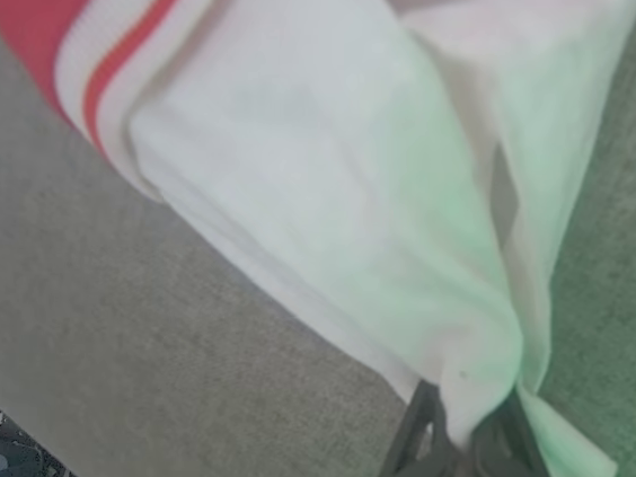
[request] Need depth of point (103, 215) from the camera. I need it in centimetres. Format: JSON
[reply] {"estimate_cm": 13.5}
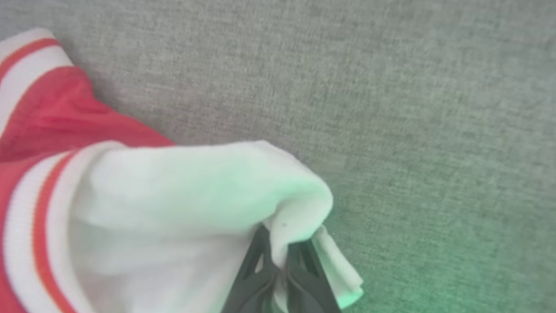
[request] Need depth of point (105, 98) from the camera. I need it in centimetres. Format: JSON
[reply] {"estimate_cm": 12.0}
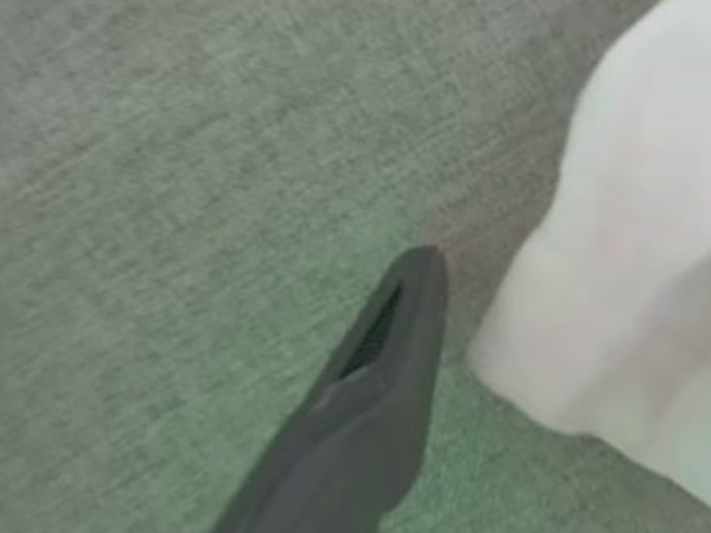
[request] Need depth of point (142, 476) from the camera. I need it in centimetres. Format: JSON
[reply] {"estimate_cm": 14.0}
